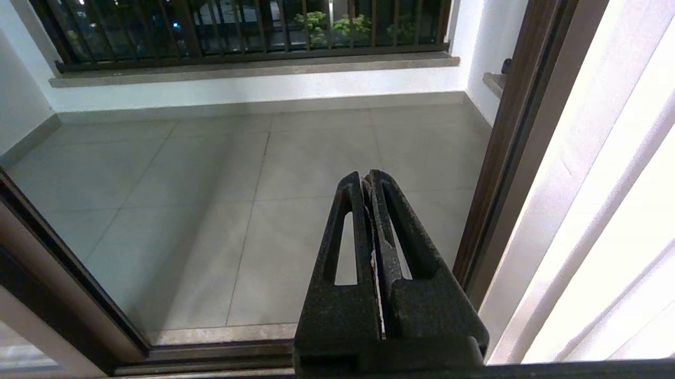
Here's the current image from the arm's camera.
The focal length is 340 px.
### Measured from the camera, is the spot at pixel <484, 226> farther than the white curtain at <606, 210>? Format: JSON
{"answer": true}

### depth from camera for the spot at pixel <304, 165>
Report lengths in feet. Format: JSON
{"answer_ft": 5.4}

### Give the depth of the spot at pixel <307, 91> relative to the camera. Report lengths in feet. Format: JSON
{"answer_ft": 7.0}

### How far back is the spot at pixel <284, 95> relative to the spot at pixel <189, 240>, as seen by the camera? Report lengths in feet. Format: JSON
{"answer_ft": 2.7}

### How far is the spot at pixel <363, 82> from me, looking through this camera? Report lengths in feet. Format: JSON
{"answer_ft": 6.8}

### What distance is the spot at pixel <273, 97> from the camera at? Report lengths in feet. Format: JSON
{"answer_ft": 7.0}

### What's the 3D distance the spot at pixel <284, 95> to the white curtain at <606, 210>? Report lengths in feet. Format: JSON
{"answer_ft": 6.6}

